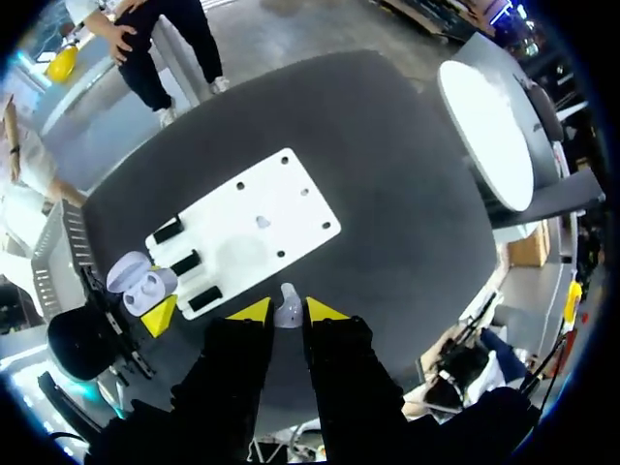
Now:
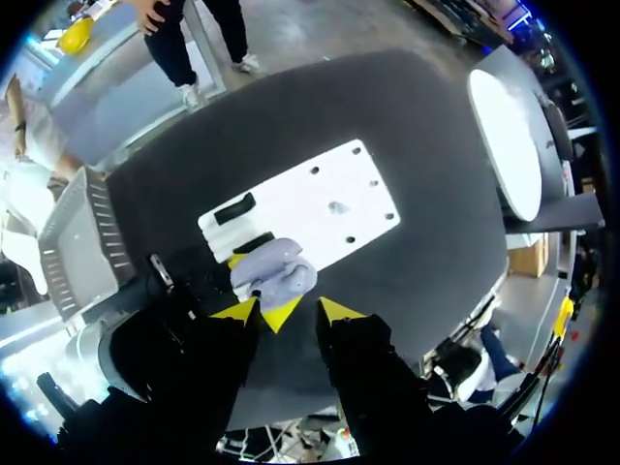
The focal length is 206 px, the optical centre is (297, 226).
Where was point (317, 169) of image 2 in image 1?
[242, 184]
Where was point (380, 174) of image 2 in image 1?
[313, 182]
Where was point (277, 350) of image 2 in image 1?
hidden
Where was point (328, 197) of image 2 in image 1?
[254, 211]
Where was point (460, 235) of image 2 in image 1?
[427, 240]
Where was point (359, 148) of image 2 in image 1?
[287, 157]
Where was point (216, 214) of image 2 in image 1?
[155, 234]
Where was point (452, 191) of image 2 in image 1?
[412, 190]
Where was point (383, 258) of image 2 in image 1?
[322, 272]
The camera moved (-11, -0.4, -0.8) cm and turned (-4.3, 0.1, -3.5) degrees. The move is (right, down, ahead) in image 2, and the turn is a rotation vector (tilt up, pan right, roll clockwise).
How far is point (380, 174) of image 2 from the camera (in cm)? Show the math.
In image 1: (313, 182)
Lens distortion: too large to triangulate
Estimated depth: about 32.1 cm
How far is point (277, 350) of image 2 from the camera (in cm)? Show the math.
In image 1: hidden, so can't triangulate
Estimated depth: about 30.9 cm
